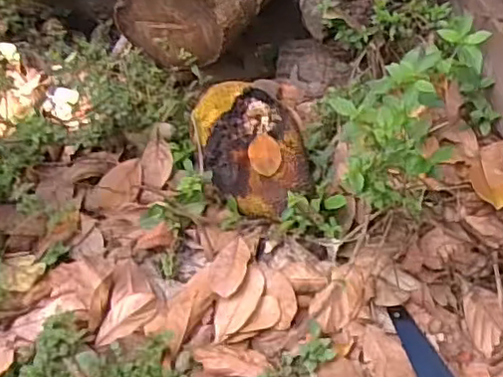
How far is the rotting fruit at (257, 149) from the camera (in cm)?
109.7
